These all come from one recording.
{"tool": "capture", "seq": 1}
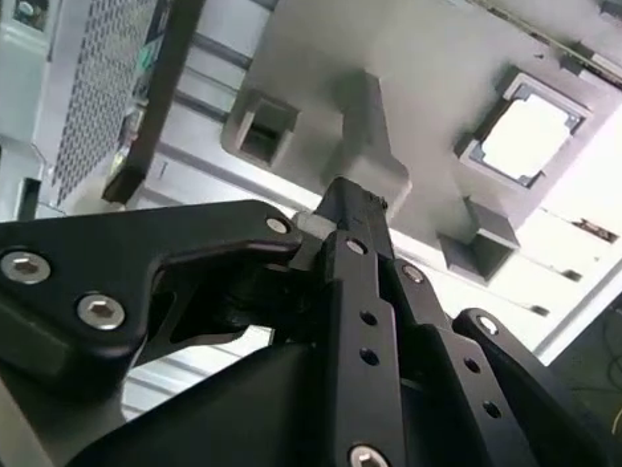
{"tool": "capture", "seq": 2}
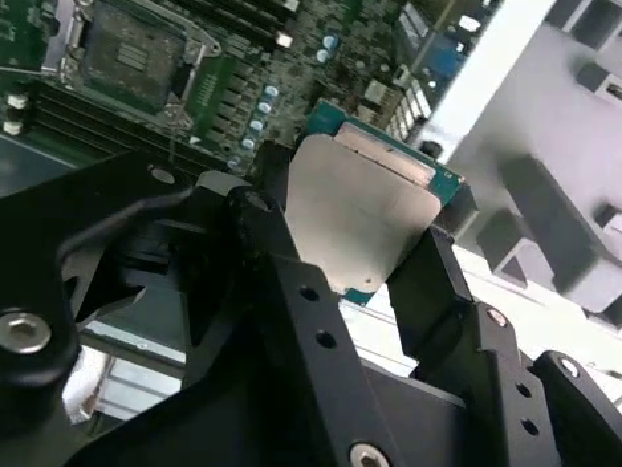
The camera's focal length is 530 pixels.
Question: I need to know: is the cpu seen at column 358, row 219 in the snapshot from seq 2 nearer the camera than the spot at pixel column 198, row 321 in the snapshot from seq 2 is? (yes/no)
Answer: no

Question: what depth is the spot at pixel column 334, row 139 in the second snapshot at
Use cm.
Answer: 13.8 centimeters

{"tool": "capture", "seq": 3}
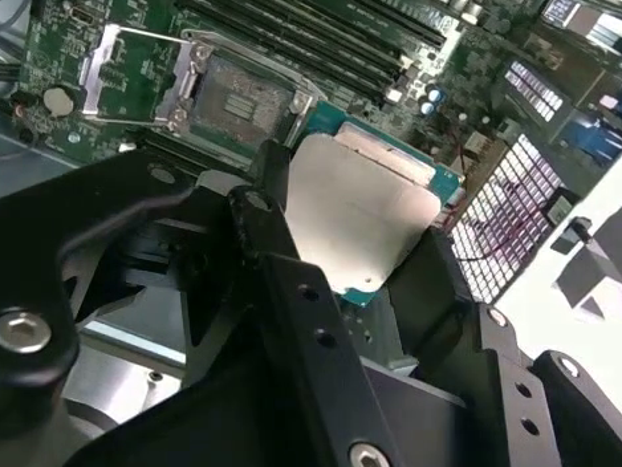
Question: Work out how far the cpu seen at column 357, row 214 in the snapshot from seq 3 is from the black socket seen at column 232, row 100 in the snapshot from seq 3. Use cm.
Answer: 23.4 centimeters

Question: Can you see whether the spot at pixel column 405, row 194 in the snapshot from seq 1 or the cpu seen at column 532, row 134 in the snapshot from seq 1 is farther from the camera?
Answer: the cpu seen at column 532, row 134 in the snapshot from seq 1

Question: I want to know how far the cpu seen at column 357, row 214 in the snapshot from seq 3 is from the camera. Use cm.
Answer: 14.9 centimeters

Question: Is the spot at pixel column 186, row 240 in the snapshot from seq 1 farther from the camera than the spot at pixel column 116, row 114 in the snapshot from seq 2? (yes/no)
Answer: no

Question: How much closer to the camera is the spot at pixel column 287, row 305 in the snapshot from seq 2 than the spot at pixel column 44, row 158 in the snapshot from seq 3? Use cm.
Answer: 29.1 centimeters

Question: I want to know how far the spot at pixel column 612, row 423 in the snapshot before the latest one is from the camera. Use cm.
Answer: 10.0 centimeters

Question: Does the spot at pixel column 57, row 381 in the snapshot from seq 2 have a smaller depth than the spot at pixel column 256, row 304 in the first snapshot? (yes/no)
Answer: yes

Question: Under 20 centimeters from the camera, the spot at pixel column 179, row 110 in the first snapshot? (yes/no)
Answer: no

